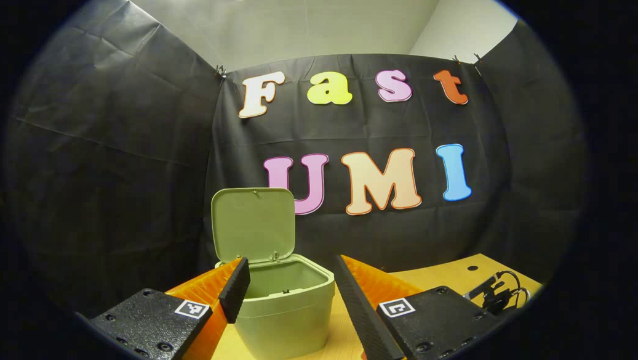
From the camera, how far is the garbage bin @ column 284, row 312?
9.5 in
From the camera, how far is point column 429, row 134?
30.3 in
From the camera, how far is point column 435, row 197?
28.9 in
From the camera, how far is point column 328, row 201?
31.7 in
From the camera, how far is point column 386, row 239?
29.8 in
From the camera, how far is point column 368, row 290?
3.8 in
